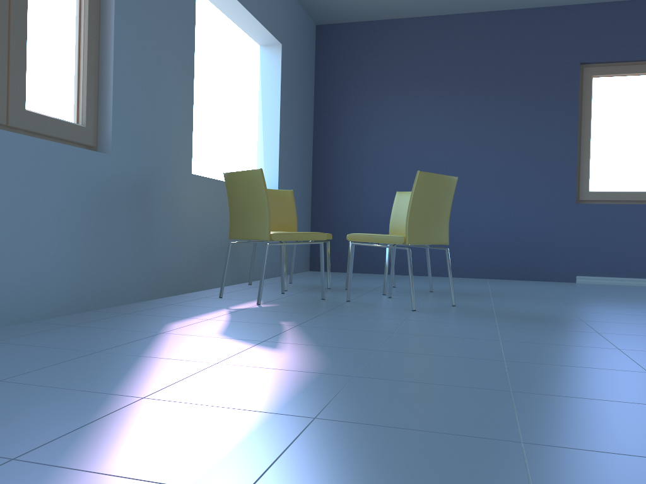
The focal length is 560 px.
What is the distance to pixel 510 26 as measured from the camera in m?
5.17

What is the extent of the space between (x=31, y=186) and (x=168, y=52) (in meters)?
1.24

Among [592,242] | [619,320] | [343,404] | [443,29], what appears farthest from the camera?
[443,29]

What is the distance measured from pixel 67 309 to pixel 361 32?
4.23m

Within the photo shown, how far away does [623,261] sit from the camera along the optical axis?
4.92 metres

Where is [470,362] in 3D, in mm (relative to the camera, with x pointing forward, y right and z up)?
(1658, 437, -356)

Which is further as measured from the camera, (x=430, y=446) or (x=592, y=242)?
(x=592, y=242)

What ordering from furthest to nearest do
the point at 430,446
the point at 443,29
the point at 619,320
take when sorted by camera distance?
the point at 443,29 → the point at 619,320 → the point at 430,446

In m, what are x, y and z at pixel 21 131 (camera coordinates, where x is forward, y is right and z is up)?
(2.18, -1.18, 0.43)

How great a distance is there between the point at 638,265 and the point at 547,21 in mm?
2329

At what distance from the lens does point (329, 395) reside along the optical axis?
4.17 feet

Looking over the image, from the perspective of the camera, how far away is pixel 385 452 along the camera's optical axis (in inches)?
37.2

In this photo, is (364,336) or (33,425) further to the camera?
(364,336)

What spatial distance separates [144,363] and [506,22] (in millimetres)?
4868

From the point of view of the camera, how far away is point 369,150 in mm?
5524

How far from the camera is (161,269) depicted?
303 cm

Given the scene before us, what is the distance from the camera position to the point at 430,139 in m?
5.37

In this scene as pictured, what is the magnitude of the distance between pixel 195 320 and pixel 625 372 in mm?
1560

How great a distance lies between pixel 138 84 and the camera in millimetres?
2788

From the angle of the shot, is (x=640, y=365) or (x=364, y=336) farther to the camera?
(x=364, y=336)

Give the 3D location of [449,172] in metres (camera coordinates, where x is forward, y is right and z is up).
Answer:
(5.32, 1.20, 0.66)

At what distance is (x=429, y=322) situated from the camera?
241cm

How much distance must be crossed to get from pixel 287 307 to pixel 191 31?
1.74 m
